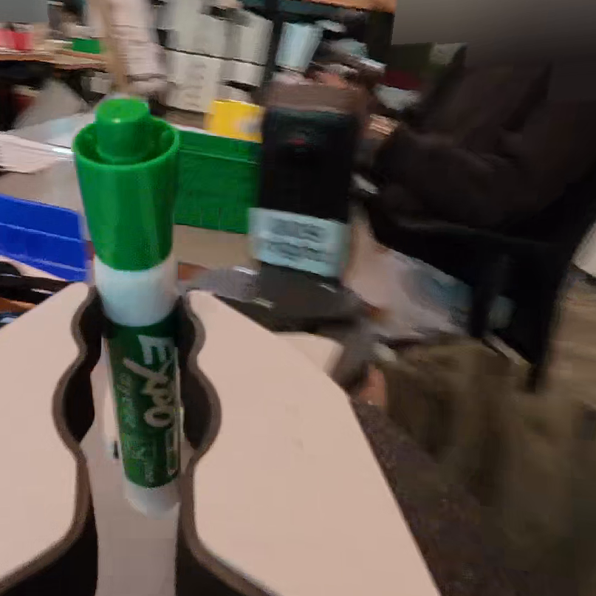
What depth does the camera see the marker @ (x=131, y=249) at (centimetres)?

That's 10.7 centimetres.

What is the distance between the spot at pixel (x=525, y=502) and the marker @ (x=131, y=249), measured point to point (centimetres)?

They're about 27.0 centimetres apart.

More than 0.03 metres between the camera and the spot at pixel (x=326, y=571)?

Yes

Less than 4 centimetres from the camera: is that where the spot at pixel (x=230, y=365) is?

No

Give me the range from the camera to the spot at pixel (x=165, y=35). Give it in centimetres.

Estimated at 390.8 centimetres.

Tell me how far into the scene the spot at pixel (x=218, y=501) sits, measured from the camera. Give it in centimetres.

Close to 7.5 centimetres.

